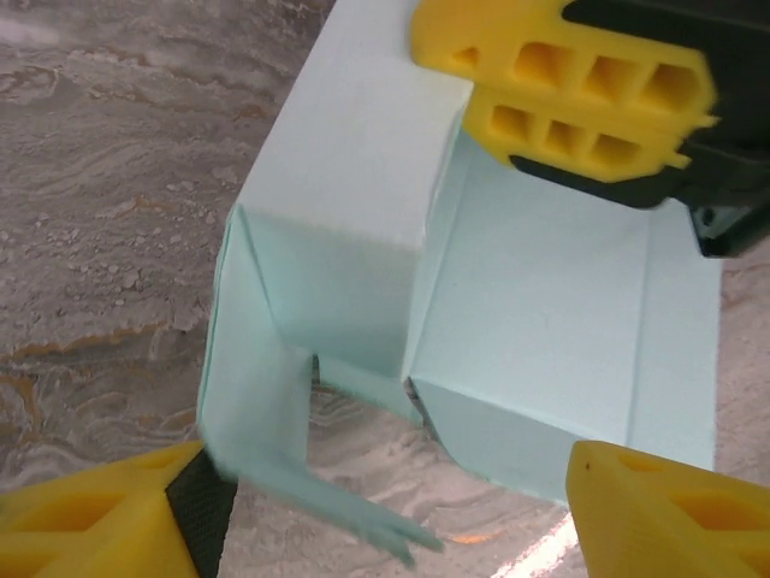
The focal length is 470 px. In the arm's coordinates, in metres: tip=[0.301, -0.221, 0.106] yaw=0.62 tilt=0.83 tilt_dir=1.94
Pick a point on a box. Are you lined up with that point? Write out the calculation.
Box: at (542, 302)
Spot straight below the gripper: (334, 464)
Gap right in the image ≈ 0.094 m
Gap up in the image ≈ 0.071 m
Image right, in the arm's axes = (cos(yaw), sin(yaw)) = (cos(0.62), sin(0.62)) = (0.814, 0.581)
Image up, in the arm's axes = (-sin(yaw), cos(yaw)) = (-0.581, 0.814)
Move = gap right × image right + gap up × image up = 0.094 × (0.814, 0.581) + 0.071 × (-0.581, 0.814) = (0.035, 0.112) m
Target = tip + move = (0.301, -0.221) + (0.035, 0.112) = (0.336, -0.109) m
Distance to move = √(0.035² + 0.112²) = 0.117 m
Lined up (within 0.02 m)? 0.117 ≥ 0.02, so no
